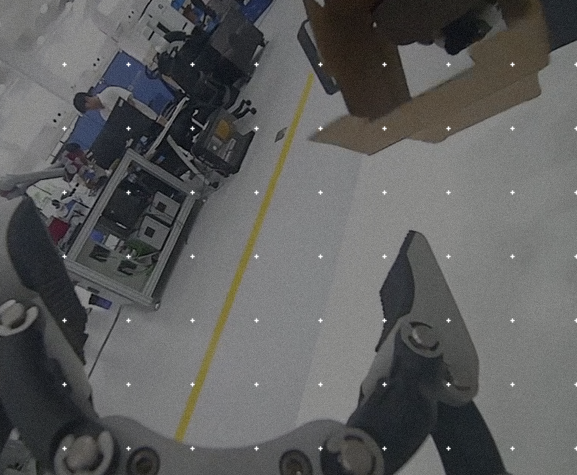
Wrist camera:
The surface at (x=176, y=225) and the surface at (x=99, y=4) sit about 7.30 metres from each other.
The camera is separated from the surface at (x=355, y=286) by 0.67 metres.
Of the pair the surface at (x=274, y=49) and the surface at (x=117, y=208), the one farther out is the surface at (x=274, y=49).
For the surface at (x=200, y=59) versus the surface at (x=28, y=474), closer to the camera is the surface at (x=28, y=474).
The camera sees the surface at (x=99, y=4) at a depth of 7.17 metres.
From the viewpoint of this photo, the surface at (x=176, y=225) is 3.25 metres away.
